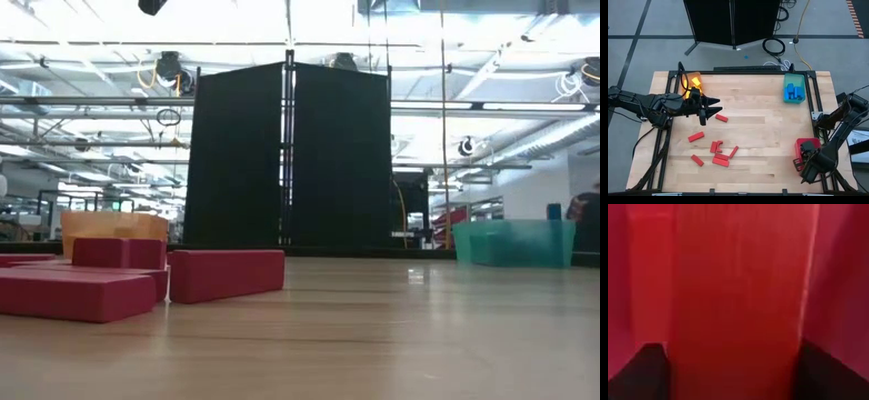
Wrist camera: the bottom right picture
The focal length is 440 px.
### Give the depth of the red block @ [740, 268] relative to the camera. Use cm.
8.6

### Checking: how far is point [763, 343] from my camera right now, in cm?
9.2

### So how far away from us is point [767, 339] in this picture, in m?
0.091

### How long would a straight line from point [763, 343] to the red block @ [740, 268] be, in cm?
1.7

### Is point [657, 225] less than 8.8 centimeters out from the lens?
nope

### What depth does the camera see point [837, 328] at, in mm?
183

